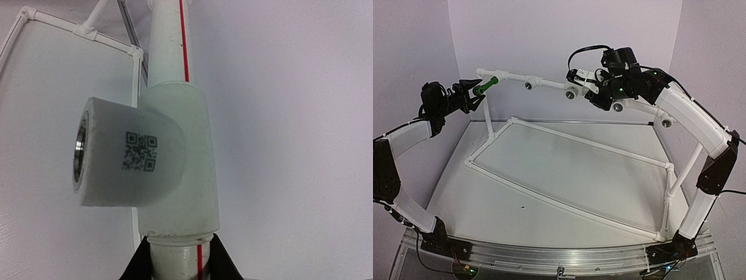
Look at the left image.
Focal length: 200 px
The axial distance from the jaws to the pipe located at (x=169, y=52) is 4.0 centimeters.
